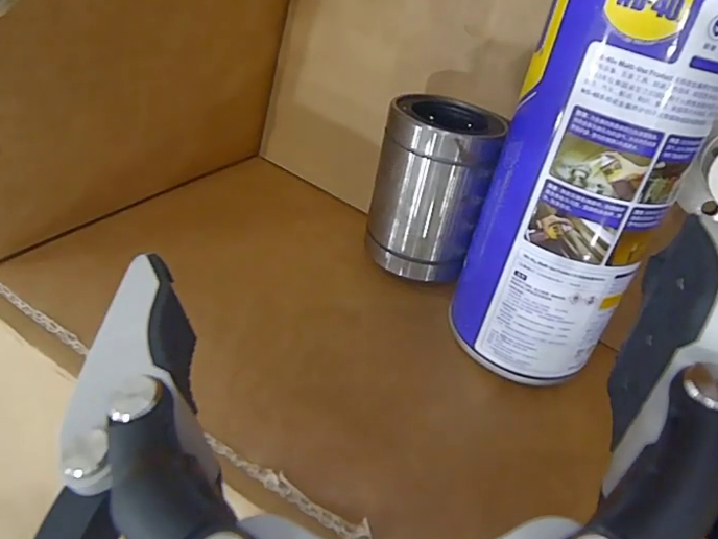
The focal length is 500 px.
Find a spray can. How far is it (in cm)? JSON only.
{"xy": [657, 12], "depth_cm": 13.1}
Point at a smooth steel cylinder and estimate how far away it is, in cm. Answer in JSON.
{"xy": [439, 145], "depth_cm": 18.7}
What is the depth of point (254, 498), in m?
0.140
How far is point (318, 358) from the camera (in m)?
0.185
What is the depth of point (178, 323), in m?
0.104
